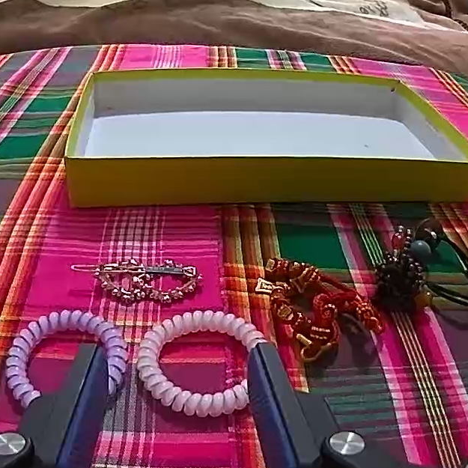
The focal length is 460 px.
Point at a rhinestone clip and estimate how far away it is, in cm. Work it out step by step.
Location: (145, 277)
Edge pixels: (95, 279), (198, 284)
Size in the image = √((198 - 95)² + (284 - 279)²) = 103 px
Actual size ≈ 5.0 cm
Depth = focal length · actual size / size in the image = 460 · 5.0 / 103 = 22.3 cm
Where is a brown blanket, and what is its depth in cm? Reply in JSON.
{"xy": [225, 19], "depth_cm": 84.1}
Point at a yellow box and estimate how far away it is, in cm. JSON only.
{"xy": [273, 180], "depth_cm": 26.4}
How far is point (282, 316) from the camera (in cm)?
19.8
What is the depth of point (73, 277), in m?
0.228
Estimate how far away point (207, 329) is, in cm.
19.9
